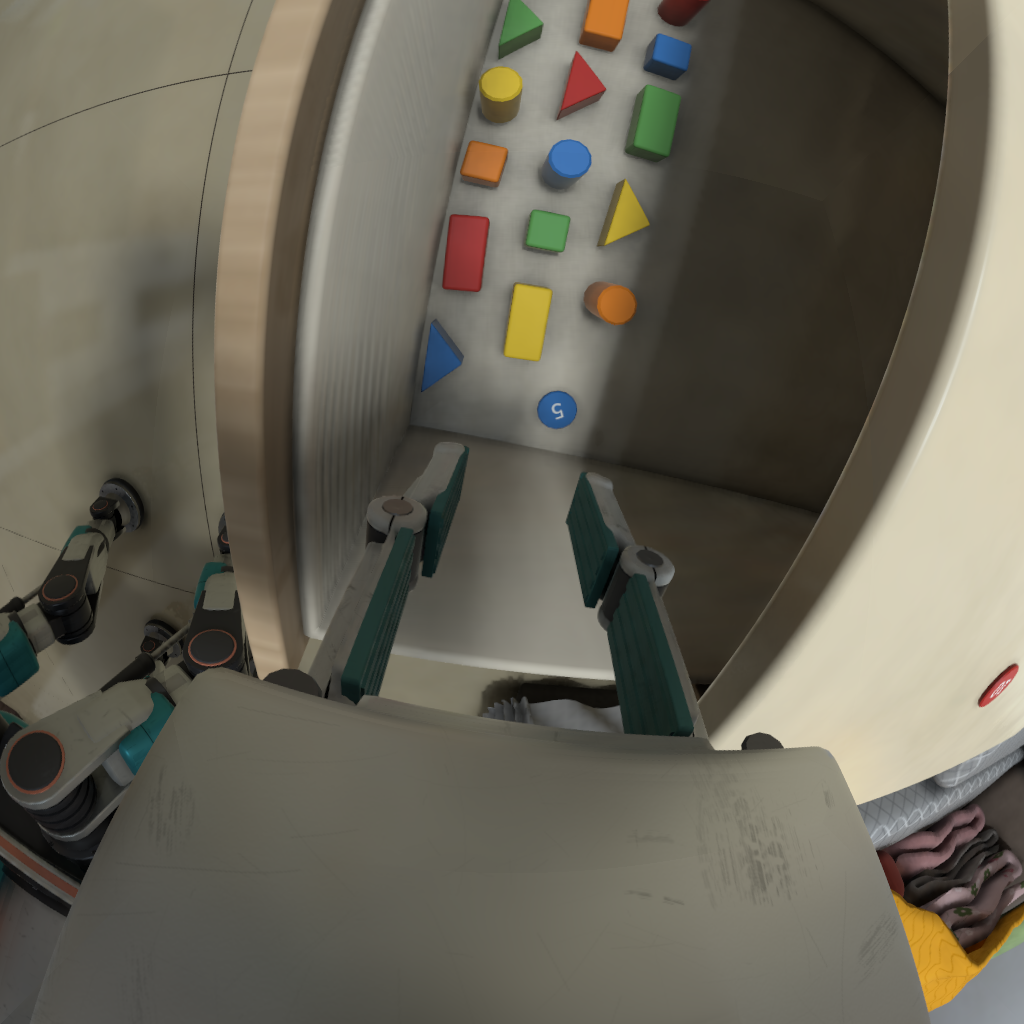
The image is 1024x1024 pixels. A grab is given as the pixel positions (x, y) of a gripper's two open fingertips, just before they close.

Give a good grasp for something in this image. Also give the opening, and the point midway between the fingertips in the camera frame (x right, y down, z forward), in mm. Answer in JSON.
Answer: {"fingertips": [[452, 161], [517, 174]], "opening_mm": 52, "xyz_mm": [-21, -266, 285]}

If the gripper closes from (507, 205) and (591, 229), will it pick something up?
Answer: Yes

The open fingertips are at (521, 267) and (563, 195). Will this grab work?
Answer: No

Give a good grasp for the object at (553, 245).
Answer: [[512, 226], [577, 239]]

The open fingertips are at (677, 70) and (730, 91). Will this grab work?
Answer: No

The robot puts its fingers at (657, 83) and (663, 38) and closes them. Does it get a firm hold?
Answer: Yes

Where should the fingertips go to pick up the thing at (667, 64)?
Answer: [[632, 51], [691, 71]]

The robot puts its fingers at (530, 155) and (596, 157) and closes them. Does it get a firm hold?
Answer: Yes

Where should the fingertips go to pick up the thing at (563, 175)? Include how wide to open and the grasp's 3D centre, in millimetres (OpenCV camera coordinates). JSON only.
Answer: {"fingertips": [[534, 149], [592, 185]], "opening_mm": 51, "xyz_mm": [38, -252, 269]}

